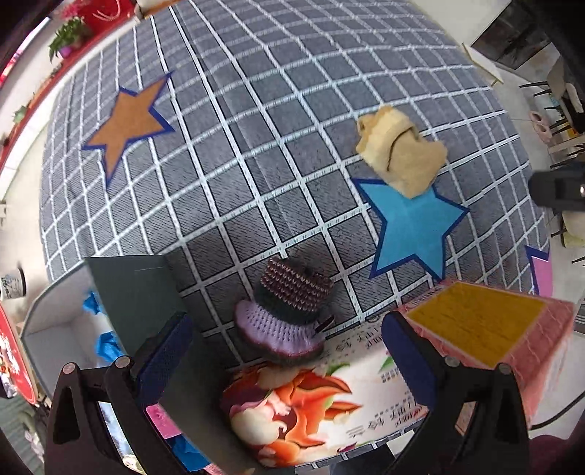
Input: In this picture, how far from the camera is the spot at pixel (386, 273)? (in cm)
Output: 17.0 cm
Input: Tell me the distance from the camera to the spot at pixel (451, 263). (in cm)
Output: 16.8 cm
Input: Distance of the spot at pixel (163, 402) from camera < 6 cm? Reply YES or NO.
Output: NO
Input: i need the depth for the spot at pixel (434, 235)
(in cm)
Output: 16.8 cm
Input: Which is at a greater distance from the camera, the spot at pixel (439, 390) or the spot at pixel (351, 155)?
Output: the spot at pixel (351, 155)
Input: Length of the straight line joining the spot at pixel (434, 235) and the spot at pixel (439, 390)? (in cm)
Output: 15.4 cm
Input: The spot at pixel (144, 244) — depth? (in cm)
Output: 17.3 cm
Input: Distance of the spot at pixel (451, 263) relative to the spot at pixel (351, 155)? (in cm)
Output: 13.5 cm
